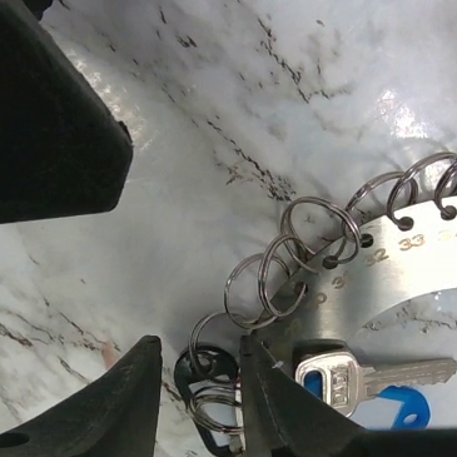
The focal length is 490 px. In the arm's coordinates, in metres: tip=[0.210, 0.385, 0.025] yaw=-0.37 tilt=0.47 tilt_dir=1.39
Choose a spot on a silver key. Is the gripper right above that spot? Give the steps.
Silver key: pixel (349, 382)
Going straight down, the gripper lands at: (203, 328)
Offset right in the picture ~ 0.047 m
Offset up in the picture ~ -0.013 m
Picture right, in the arm's axes = (cos(yaw), sin(yaw)) = (cos(-0.37), sin(-0.37)) = (0.932, -0.362)
Picture up, in the arm's axes = (-sin(yaw), cos(yaw)) = (0.362, 0.932)
Move = offset right * picture right + offset up * picture up = 0.047 * (0.932, -0.362) + (-0.013) * (0.362, 0.932) = (0.039, -0.029) m
Goal = tip + move = (0.210, 0.385) + (0.039, -0.029) = (0.249, 0.356) m
Length of the move = sqrt(0.039**2 + (-0.029)**2) = 0.049 m
Lined up (within 0.02 m)? 0.049 >= 0.02, so no
